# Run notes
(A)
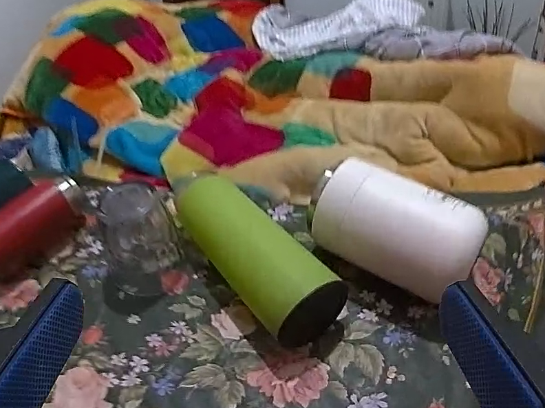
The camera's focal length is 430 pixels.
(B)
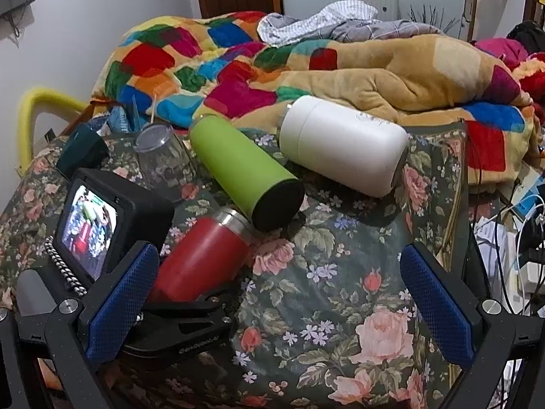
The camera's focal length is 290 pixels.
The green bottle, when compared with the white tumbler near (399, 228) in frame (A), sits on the left.
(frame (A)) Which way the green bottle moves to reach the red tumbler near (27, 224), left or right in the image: left.
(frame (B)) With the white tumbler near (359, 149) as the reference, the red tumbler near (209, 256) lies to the left in the picture.
